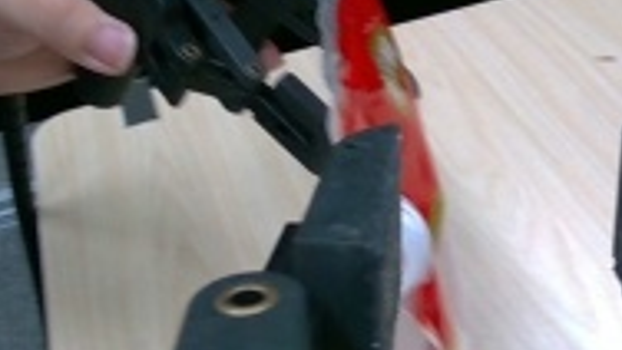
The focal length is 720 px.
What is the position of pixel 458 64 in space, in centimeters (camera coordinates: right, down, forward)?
(10.6, -7.9, 50.2)

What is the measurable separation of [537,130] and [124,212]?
250 mm

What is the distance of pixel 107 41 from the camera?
0.840 feet

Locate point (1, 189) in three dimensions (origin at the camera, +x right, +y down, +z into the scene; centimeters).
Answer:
(-51.8, 2.2, 135.7)

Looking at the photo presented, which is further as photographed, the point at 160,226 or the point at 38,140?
the point at 38,140

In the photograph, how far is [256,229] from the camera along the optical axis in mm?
410

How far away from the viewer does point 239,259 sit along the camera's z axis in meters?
0.396

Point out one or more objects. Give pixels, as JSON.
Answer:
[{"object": "pouch", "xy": [421, 265]}]

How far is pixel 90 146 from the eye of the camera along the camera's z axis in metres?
0.481

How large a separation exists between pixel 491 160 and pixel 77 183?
9.65 inches

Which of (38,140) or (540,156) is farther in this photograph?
(38,140)

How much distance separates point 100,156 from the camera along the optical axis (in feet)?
1.552

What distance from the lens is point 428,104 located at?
18.58 inches

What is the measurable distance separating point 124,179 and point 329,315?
1.299 feet

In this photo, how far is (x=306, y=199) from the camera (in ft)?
1.382

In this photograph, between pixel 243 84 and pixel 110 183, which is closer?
pixel 243 84

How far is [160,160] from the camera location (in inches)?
18.21

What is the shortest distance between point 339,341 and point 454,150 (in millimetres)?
371
